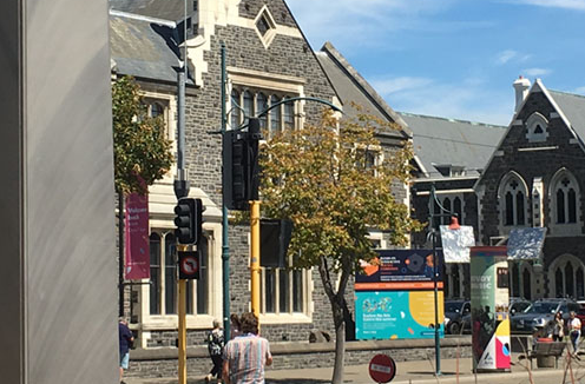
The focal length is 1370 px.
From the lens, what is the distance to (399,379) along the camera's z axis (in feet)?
113

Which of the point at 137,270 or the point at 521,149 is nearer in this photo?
the point at 137,270

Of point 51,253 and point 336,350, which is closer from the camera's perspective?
point 51,253

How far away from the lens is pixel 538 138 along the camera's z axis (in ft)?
257

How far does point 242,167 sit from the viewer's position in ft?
80.5

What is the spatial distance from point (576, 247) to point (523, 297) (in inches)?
180

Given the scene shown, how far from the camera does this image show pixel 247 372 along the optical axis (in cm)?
1459

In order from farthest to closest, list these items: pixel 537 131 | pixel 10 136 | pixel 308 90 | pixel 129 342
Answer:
pixel 537 131 > pixel 308 90 > pixel 129 342 > pixel 10 136

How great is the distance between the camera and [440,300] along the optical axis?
138ft

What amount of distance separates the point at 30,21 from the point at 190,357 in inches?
1226

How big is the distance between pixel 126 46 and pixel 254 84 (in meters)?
4.62

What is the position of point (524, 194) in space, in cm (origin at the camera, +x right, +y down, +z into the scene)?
(1349, 16, 7901)

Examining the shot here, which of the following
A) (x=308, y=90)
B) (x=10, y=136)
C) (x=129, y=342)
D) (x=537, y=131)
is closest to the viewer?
(x=10, y=136)

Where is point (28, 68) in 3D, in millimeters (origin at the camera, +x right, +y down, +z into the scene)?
(-728, -340, 3836)

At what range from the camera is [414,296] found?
133ft

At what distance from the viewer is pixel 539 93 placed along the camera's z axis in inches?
3059

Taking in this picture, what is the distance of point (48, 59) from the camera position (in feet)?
12.7

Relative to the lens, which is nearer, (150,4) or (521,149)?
(150,4)

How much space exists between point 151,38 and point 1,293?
40.5 metres

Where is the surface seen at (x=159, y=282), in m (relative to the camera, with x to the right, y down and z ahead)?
(-3.91, 2.66, 40.51)

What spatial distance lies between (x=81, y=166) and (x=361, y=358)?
1447 inches

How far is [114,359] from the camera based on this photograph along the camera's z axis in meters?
3.93

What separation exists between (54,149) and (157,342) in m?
36.5
